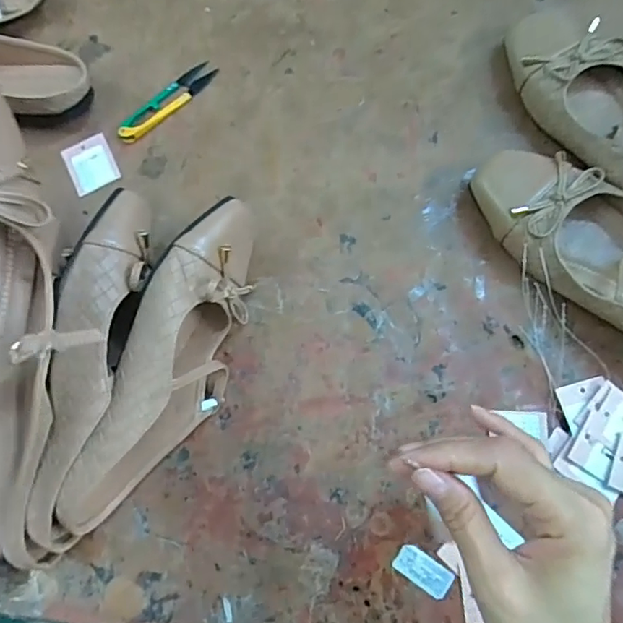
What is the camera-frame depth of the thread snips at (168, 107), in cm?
49.1
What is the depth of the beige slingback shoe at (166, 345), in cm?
39.3
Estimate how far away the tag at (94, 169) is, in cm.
48.6
